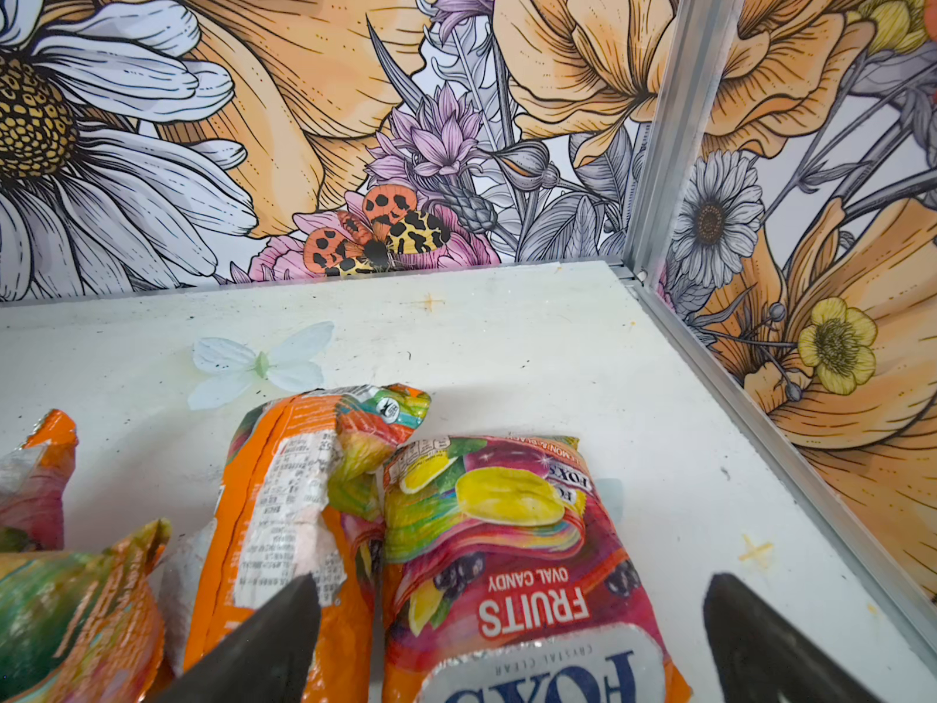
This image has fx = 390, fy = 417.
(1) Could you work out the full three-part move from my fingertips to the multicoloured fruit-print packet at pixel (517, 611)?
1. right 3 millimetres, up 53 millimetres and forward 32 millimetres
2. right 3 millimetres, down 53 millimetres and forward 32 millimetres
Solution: 2. right 3 millimetres, down 53 millimetres and forward 32 millimetres
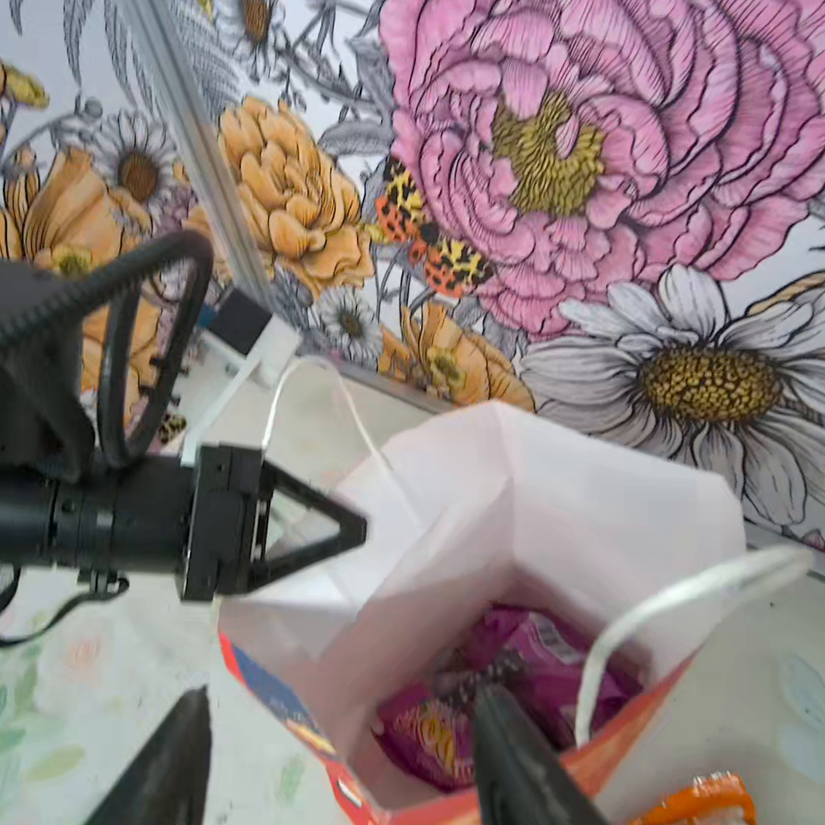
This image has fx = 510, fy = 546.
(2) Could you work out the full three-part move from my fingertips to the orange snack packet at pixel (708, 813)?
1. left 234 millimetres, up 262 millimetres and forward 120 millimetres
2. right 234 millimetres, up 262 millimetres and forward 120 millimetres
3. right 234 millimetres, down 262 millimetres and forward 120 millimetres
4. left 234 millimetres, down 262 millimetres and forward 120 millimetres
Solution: 3. right 234 millimetres, down 262 millimetres and forward 120 millimetres
